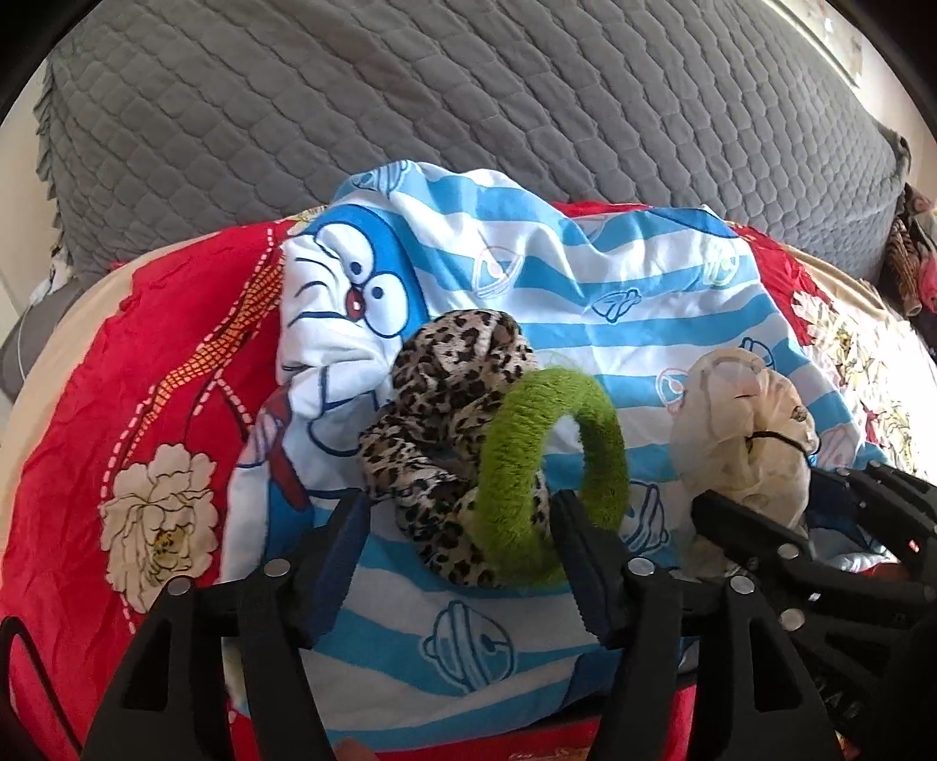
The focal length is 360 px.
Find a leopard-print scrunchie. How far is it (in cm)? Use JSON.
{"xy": [454, 373], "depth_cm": 13.4}
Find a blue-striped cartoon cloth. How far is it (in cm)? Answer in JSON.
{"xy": [626, 297], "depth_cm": 19.8}
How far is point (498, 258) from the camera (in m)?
0.19
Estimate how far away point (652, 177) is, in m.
0.38
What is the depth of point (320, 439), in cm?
14.5
